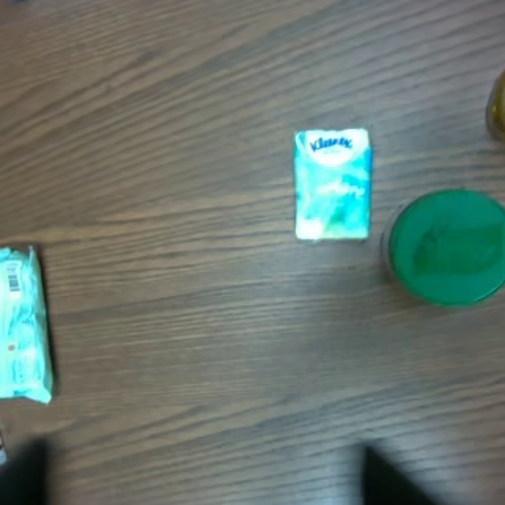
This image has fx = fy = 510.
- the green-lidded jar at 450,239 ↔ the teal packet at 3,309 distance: 34 cm
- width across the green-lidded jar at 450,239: 7 cm
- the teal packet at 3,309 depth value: 42 cm
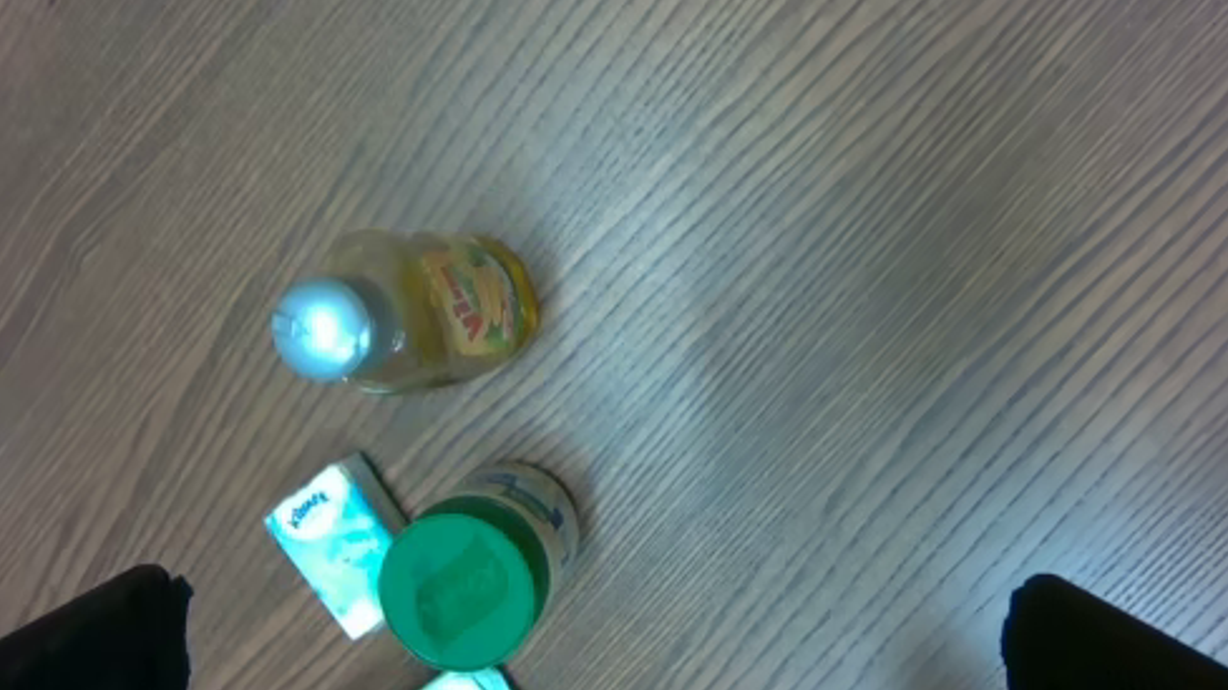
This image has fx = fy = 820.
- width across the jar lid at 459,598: 6 cm
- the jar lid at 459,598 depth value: 32 cm
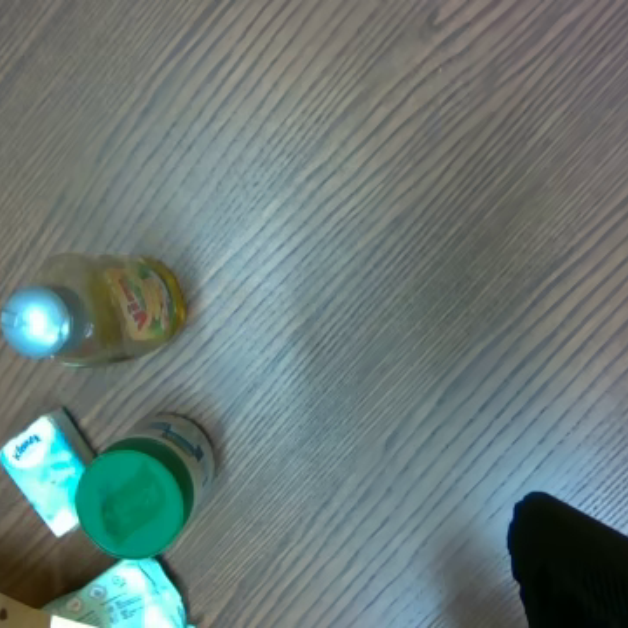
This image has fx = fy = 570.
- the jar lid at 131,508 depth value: 32 cm
